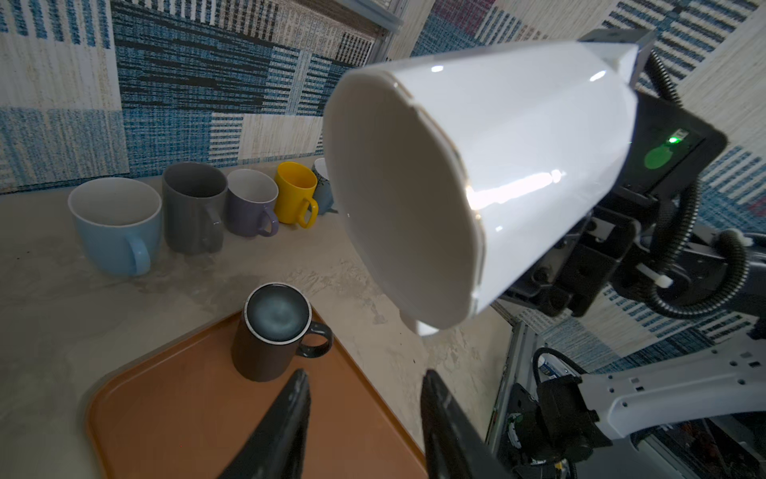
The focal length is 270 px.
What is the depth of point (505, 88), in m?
0.069
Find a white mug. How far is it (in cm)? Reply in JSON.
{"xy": [477, 145], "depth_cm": 5.8}
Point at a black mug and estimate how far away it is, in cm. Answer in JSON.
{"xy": [275, 321], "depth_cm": 31.5}
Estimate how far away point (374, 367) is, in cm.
44.2
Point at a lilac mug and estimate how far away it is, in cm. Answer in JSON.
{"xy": [253, 190], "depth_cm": 51.3}
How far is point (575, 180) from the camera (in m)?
0.079
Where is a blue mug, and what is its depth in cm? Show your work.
Location: (115, 206)
Opposite edges: (114, 177), (114, 274)
Size in the image = 274 - 177 = 97 px
Actual size: about 11.8 cm
Depth = focal length * actual size / size in the image = 270 * 11.8 / 97 = 32.8 cm
